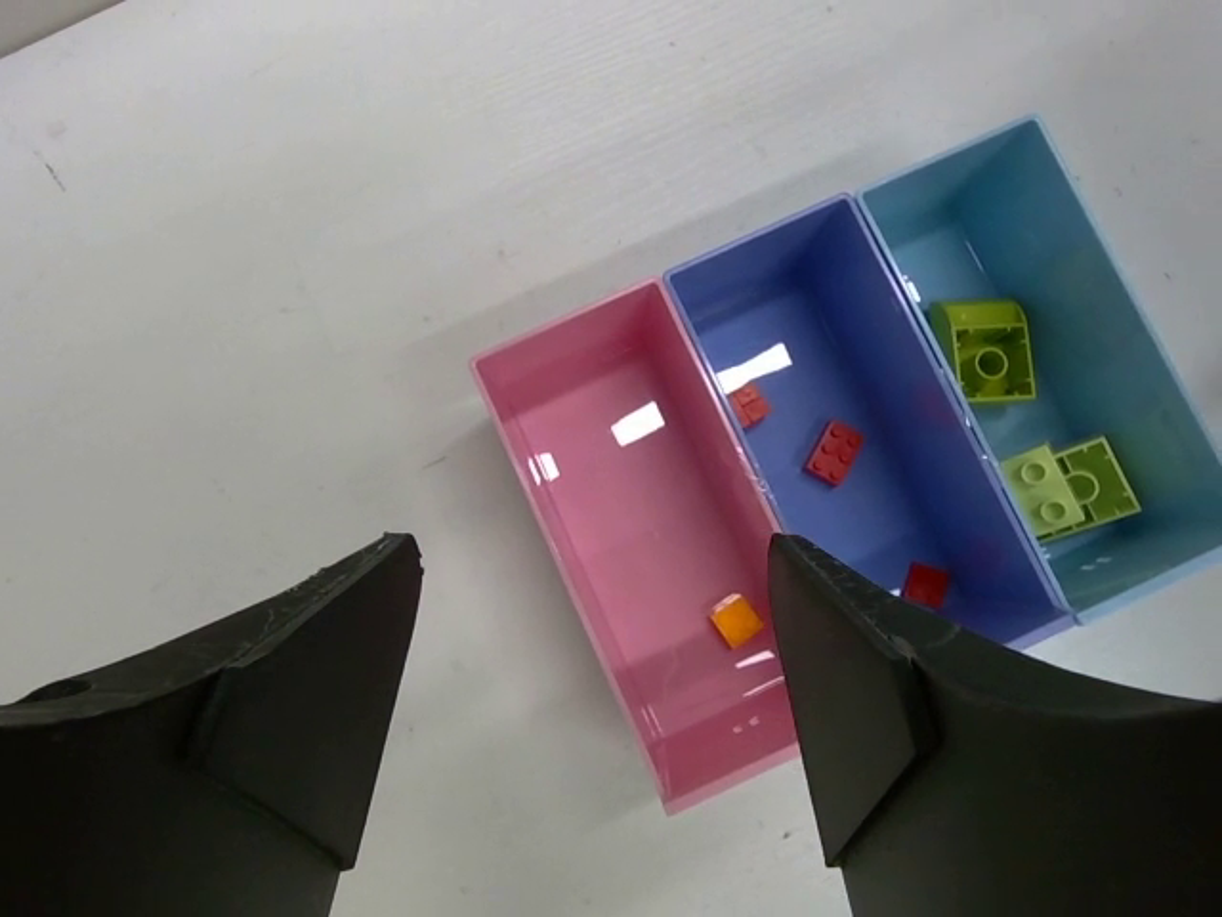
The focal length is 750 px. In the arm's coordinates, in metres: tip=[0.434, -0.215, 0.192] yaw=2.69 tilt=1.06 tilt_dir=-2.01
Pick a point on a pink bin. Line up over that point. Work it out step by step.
Pink bin: at (655, 516)
Where the gripper would land: (613, 574)
Offset right in the picture ≈ 0.018 m
Offset up in the picture ≈ 0.024 m
Picture right, in the arm's axes = (cos(yaw), sin(yaw)) = (cos(2.69), sin(2.69)) = (-0.900, 0.436)
Picture up, in the arm's axes = (-sin(yaw), cos(yaw)) = (-0.436, -0.900)
Move = offset right × picture right + offset up × picture up = 0.018 × (-0.900, 0.436) + 0.024 × (-0.436, -0.900) = (-0.027, -0.014) m
New position = tip + move = (0.434, -0.215) + (-0.027, -0.014) = (0.407, -0.229) m
Distance to move = √((-0.027)² + (-0.014)²) = 0.030 m
Lined up before the move (within 0.02 m)? 0.030 ≥ 0.02, so no
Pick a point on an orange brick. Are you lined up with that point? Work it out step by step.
Orange brick: at (736, 619)
Where the gripper would land: (613, 574)
Offset right in the picture ≈ 0.050 m
Offset up in the picture ≈ -0.019 m
Picture right, in the arm's axes = (cos(yaw), sin(yaw)) = (cos(2.69), sin(2.69)) = (-0.900, 0.436)
Picture up, in the arm's axes = (-sin(yaw), cos(yaw)) = (-0.436, -0.900)
Move = offset right × picture right + offset up × picture up = 0.050 × (-0.900, 0.436) + (-0.019) × (-0.436, -0.900) = (-0.037, 0.039) m
New position = tip + move = (0.434, -0.215) + (-0.037, 0.039) = (0.397, -0.176) m
Distance to move = √((-0.037)² + 0.039²) = 0.054 m
Lined up (within 0.02 m)? 0.054 ≥ 0.02, so no
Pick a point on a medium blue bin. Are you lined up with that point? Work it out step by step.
Medium blue bin: at (986, 220)
Where the gripper would land: (613, 574)
Offset right in the picture ≈ 0.158 m
Offset up in the picture ≈ 0.144 m
Picture right, in the arm's axes = (cos(yaw), sin(yaw)) = (cos(2.69), sin(2.69)) = (-0.900, 0.436)
Picture up, in the arm's axes = (-sin(yaw), cos(yaw)) = (-0.436, -0.900)
Move = offset right × picture right + offset up × picture up = 0.158 × (-0.900, 0.436) + 0.144 × (-0.436, -0.900) = (-0.205, -0.061) m
New position = tip + move = (0.434, -0.215) + (-0.205, -0.061) = (0.229, -0.276) m
Distance to move = √((-0.205)² + (-0.061)²) = 0.214 m
Lined up (within 0.02 m)? 0.214 ≥ 0.02, so no
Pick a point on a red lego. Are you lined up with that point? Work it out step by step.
Red lego: at (837, 447)
Where the gripper would land: (613, 574)
Offset right in the picture ≈ 0.094 m
Offset up in the picture ≈ 0.051 m
Picture right, in the arm's axes = (cos(yaw), sin(yaw)) = (cos(2.69), sin(2.69)) = (-0.900, 0.436)
Picture up, in the arm's axes = (-sin(yaw), cos(yaw)) = (-0.436, -0.900)
Move = offset right × picture right + offset up × picture up = 0.094 × (-0.900, 0.436) + 0.051 × (-0.436, -0.900) = (-0.107, -0.005) m
New position = tip + move = (0.434, -0.215) + (-0.107, -0.005) = (0.327, -0.220) m
Distance to move = √((-0.107)² + (-0.005)²) = 0.107 m
Lined up (within 0.02 m)? 0.107 ≥ 0.02, so no
